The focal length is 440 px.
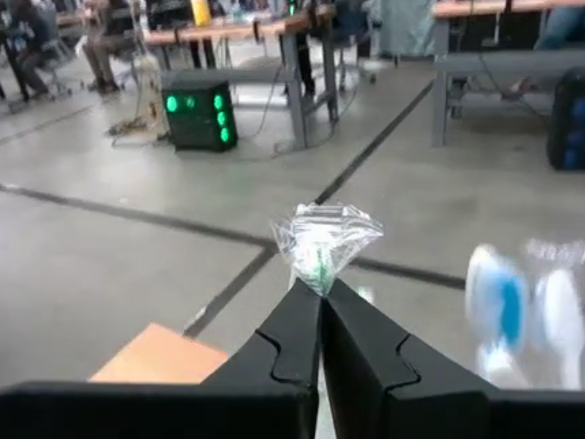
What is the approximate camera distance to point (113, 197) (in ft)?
8.911

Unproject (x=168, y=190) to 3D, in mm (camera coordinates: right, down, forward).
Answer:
(-773, -181, 2710)

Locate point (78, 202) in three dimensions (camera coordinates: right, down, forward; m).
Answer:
(-1.339, -0.105, 2.694)

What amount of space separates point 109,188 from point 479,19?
2456mm

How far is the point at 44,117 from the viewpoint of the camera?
15.005ft

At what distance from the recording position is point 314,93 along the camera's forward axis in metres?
3.412

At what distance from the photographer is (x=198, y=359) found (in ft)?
1.219

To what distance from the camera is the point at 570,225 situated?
1.934 m

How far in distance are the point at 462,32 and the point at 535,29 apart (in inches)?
14.50

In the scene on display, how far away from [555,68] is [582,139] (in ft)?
1.299

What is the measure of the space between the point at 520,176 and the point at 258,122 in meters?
1.949

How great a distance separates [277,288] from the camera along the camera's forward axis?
178.2 centimetres

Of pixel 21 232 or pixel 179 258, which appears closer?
pixel 179 258

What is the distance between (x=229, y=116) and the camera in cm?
314.1

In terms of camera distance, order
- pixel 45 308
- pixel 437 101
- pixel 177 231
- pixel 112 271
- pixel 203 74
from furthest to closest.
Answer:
pixel 203 74 → pixel 437 101 → pixel 177 231 → pixel 112 271 → pixel 45 308

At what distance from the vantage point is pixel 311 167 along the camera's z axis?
278.6 centimetres

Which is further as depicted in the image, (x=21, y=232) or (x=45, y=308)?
(x=21, y=232)
